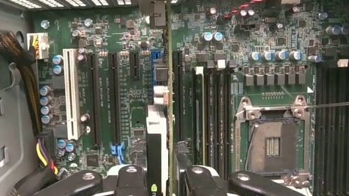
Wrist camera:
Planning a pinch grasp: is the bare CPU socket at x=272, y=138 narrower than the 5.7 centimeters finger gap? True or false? false
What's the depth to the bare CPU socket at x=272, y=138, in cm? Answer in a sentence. It's about 26.1 centimeters away.
